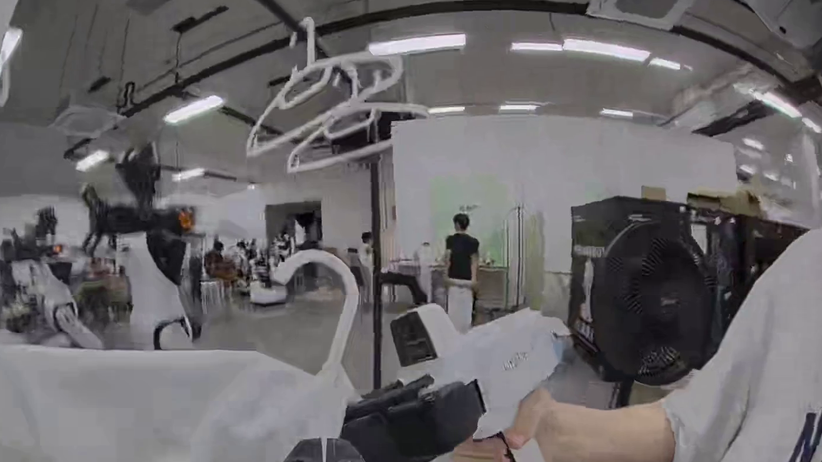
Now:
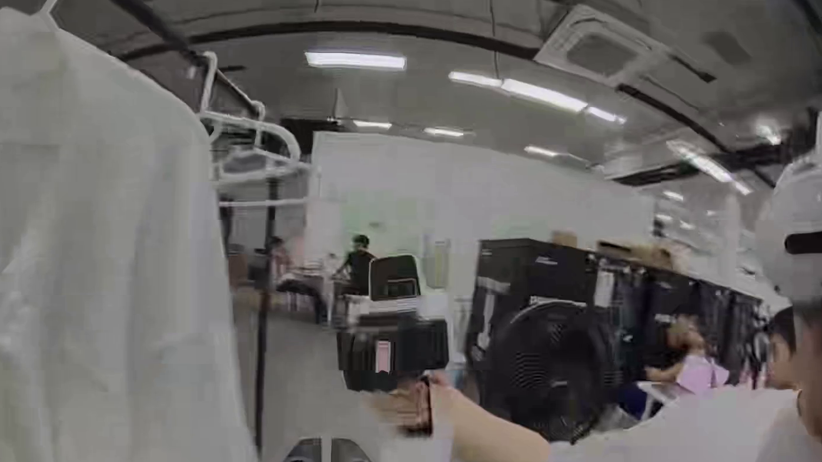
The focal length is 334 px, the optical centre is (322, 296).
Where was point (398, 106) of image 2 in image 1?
[466, 86]
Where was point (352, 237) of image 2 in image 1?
[451, 219]
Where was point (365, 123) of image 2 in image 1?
[438, 108]
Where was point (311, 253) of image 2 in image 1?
[404, 245]
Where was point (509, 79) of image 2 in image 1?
[568, 39]
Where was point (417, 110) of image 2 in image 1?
[485, 87]
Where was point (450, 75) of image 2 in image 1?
[510, 46]
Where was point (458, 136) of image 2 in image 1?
[532, 109]
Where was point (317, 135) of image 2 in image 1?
[395, 126]
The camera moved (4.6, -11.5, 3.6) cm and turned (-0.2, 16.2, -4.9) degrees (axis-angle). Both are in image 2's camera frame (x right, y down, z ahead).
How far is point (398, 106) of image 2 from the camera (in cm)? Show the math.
In image 1: (466, 86)
Lens distortion: too large to triangulate
Depth by eye ≈ 403.4 cm
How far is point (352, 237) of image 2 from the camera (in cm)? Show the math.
In image 1: (451, 219)
Lens distortion: small
Corrected for the turn = (451, 219) rotated by (0.2, -16.2, 4.9) degrees = (357, 230)
Shift in y = 230 − 237 = -7 px, too small to triangulate
Depth by eye ≈ 457.2 cm
